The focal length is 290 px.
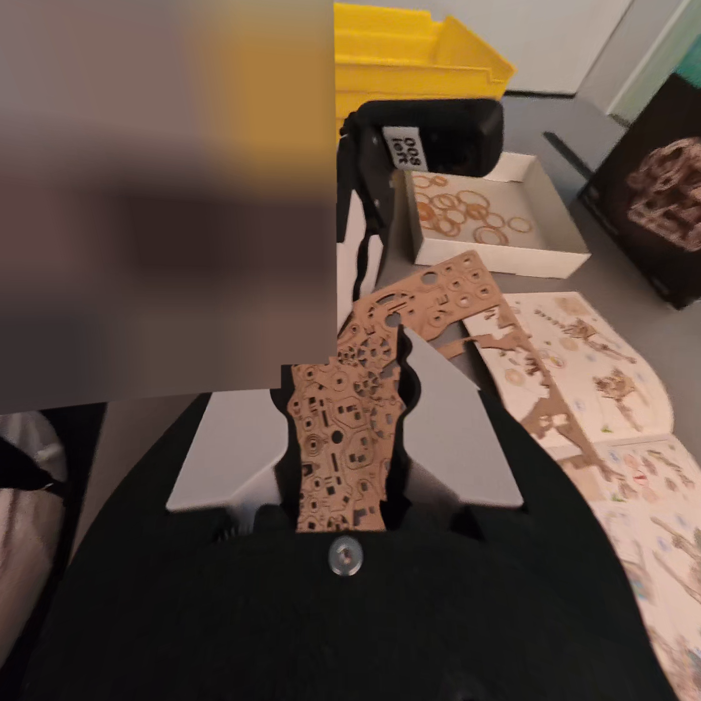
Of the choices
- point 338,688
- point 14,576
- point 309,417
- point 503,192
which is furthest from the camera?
point 503,192

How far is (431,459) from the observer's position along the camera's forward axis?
7.1 centimetres

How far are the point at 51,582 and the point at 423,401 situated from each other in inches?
14.25

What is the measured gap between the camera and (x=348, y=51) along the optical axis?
0.434 meters

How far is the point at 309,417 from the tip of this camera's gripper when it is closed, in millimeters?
68

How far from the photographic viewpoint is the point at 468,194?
1.245 feet

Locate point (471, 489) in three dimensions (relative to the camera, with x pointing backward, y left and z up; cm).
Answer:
(-6.4, -2.7, -3.0)

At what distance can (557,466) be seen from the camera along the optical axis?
2.73 inches

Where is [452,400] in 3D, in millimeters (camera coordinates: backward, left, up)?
(-88, -30, -15)

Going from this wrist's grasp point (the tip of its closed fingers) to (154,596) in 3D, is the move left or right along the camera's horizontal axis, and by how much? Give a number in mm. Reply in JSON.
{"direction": "left", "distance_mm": 29}

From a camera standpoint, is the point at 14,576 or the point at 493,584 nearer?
the point at 493,584

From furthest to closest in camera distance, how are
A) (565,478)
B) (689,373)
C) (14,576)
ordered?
(689,373), (14,576), (565,478)

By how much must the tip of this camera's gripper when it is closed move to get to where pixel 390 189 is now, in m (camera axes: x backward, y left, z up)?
(-0.090, -0.034, 0.120)

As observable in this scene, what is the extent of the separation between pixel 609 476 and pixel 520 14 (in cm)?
324.1

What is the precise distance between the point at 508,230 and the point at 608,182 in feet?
0.471

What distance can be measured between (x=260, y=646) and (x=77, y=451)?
376 millimetres

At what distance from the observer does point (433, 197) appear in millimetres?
369

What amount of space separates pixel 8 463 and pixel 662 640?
41.7cm

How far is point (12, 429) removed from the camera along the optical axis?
248 millimetres

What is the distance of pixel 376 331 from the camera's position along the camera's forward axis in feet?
0.631

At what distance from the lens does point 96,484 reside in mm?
182

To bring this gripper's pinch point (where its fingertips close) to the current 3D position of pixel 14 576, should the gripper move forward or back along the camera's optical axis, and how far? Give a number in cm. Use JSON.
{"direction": "forward", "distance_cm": 6.5}

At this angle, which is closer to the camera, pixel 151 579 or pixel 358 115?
pixel 151 579

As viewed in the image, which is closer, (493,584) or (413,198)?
(493,584)

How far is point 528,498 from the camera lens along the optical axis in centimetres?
6.2

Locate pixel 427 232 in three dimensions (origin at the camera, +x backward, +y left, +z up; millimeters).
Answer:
(-334, -88, 134)

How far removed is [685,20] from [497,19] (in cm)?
126.8
